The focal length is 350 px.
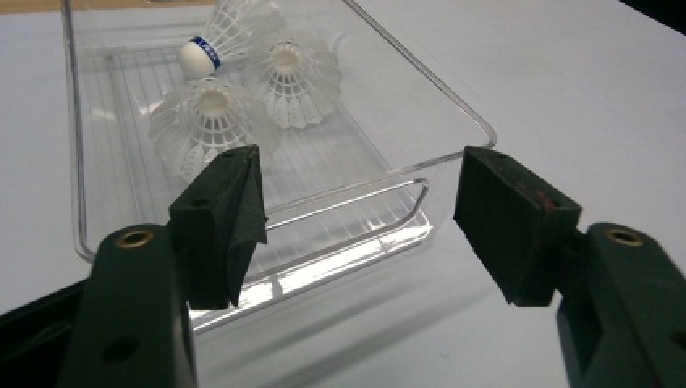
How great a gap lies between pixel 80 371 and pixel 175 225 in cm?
3.4

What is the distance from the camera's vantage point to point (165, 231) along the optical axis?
75 millimetres

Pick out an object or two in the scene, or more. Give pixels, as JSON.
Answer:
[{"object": "shuttlecocks", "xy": [217, 105]}, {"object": "tray", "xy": [453, 97]}]

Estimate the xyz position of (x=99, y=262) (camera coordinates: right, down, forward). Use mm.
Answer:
(-46, 13, 66)

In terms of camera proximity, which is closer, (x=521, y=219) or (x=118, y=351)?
(x=118, y=351)

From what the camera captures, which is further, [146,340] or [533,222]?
[533,222]

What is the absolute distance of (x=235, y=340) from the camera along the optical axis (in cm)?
20.3

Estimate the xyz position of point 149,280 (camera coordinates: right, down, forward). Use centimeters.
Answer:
(-3.5, 1.5, 6.2)

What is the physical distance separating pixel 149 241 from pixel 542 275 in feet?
0.288

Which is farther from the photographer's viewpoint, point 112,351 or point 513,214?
point 513,214

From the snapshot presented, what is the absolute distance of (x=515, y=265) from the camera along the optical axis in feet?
0.279

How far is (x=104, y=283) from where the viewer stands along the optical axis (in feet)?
0.201

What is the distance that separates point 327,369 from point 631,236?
185mm

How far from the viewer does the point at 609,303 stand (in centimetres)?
6.1

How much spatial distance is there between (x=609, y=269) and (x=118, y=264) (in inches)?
3.61

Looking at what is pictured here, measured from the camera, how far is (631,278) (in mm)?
62

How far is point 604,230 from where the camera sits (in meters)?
0.075

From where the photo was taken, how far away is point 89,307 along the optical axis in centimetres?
5.6
